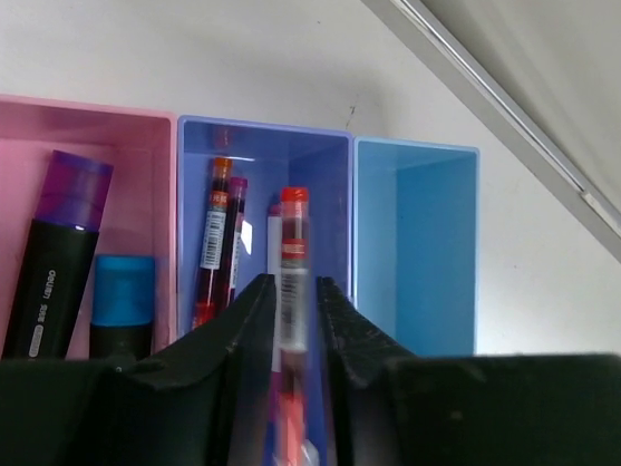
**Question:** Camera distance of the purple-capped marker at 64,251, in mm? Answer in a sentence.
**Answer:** The distance between the lens and the purple-capped marker at 64,251 is 193 millimeters.

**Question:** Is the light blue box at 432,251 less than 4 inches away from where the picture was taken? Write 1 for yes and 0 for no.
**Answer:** 0

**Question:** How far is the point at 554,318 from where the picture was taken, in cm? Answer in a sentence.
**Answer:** The point at 554,318 has a depth from the camera of 35.5 centimeters.

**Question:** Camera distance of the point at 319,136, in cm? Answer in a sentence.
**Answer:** From the viewpoint of this photo, the point at 319,136 is 18.8 centimeters away.

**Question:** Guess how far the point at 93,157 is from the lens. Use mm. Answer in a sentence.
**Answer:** The z-distance from the camera to the point at 93,157 is 210 millimeters.

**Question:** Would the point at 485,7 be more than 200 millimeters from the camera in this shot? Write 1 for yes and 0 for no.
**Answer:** 1

